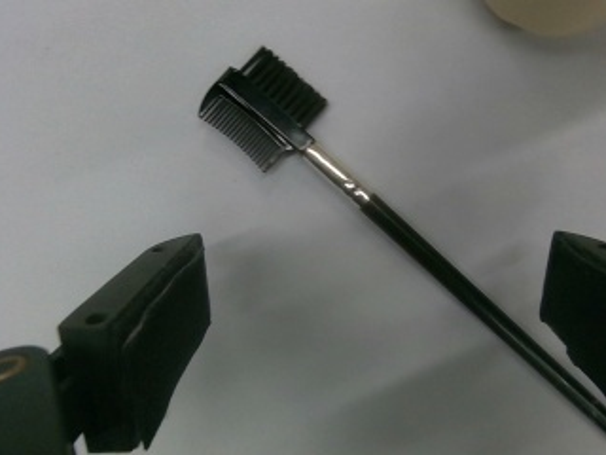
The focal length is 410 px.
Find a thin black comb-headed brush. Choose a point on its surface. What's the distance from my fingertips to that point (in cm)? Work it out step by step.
Where the fingertips would meet: pixel (371, 254), depth ≈ 11.4 cm
Thin black comb-headed brush: pixel (260, 105), depth ≈ 10.8 cm
Ahead = object depth - fingertip depth = 10.8 - 11.4 = -0.6 cm
Right of the fingertips ≈ -3.0 cm
Down from the fingertips ≈ -4.0 cm
Distance = √(ahead² + right² + down²) = √((-0.6)² + (-3.0)² + (-4.0)²) = 5.0 cm
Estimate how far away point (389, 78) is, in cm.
11.1
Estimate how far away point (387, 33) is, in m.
0.110
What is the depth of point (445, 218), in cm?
11.4
